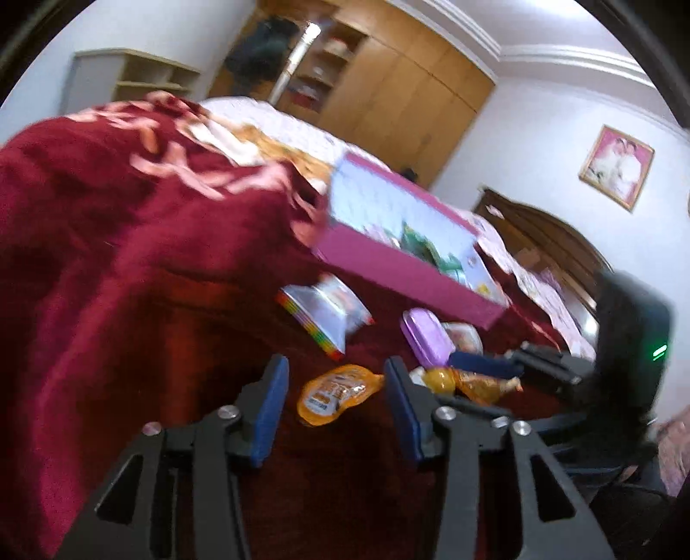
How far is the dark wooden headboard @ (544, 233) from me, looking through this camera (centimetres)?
Looks like 147.6 cm.

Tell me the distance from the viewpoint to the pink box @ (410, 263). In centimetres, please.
That's 26.3 cm.

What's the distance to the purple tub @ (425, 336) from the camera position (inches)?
8.0 in, roughly.

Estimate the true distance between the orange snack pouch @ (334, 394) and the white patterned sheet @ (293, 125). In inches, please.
41.2 in

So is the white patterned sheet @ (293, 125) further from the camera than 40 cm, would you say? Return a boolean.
True

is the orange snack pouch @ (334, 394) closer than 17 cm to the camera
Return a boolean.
True

